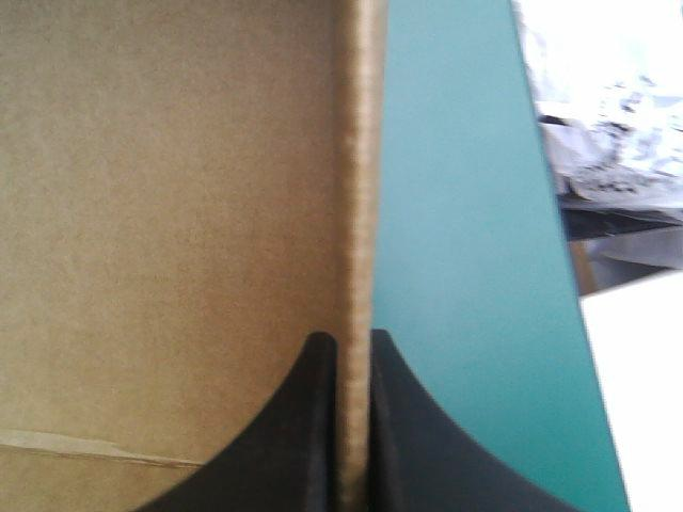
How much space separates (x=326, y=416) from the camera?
0.277ft

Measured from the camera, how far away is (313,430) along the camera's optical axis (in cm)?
7.9

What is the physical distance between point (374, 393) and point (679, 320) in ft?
1.158

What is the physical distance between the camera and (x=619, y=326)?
0.359 meters

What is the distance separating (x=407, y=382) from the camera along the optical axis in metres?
0.095

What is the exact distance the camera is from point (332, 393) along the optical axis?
0.092 metres

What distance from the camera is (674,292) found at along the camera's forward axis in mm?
362

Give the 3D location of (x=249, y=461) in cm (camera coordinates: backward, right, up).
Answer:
(-7.1, -1.2, -3.1)

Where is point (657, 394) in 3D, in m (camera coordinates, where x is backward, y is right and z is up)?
(-0.359, 0.214, -0.110)

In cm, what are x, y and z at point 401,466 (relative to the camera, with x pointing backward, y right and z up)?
(-6.9, 0.8, -3.1)

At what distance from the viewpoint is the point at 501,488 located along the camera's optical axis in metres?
0.064

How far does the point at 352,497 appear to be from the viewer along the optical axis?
0.299 ft

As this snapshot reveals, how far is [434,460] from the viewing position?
71mm
